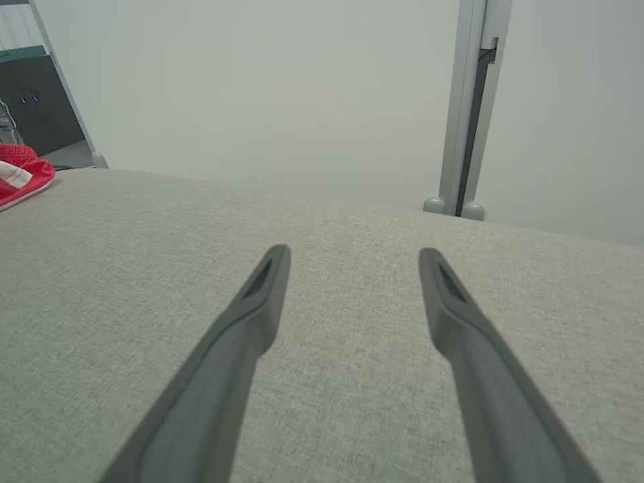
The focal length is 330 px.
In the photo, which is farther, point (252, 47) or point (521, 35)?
point (252, 47)

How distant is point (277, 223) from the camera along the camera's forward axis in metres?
0.311

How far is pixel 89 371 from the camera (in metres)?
0.186

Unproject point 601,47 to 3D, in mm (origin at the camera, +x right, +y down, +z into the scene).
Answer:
(358, -251, 367)

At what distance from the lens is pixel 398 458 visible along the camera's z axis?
132mm

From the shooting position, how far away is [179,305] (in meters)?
0.222

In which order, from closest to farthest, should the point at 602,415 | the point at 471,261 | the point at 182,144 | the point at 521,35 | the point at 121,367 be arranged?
1. the point at 602,415
2. the point at 121,367
3. the point at 471,261
4. the point at 521,35
5. the point at 182,144

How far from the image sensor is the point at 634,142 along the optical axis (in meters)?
0.398

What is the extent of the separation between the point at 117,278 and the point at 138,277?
16 mm

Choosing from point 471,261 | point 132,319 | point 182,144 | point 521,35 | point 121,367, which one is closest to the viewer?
point 121,367

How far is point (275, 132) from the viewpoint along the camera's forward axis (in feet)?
2.209

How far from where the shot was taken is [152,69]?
2.402ft

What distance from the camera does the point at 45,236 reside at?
325 millimetres

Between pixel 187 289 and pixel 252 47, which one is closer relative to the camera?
pixel 187 289

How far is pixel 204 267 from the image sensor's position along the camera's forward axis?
25.5cm

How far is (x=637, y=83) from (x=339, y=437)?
0.545m

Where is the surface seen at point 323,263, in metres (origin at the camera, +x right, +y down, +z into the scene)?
(0.001, 0.016, 0.249)

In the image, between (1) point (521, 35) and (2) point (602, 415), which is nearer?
(2) point (602, 415)

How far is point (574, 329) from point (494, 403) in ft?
0.543

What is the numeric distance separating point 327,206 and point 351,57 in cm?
31.8

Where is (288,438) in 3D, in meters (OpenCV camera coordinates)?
(-0.014, 0.086, 0.144)

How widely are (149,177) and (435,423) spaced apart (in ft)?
1.560

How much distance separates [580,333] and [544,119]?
0.397m
